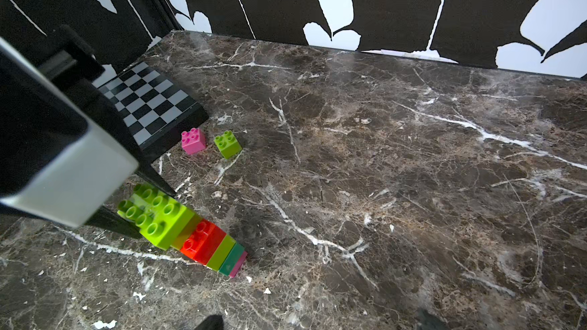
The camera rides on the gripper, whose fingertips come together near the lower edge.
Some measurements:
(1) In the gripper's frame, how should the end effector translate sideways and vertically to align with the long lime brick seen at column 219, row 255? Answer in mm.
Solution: left 97 mm, down 58 mm
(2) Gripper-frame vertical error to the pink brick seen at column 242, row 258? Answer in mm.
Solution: down 92 mm
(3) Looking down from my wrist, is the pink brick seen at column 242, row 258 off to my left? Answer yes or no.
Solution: yes
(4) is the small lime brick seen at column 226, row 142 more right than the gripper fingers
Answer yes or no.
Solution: no
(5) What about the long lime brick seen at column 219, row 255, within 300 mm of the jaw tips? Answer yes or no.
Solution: yes
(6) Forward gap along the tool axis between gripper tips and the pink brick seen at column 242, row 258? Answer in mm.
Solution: 142 mm
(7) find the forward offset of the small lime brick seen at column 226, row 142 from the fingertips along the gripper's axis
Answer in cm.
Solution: 29.8 cm
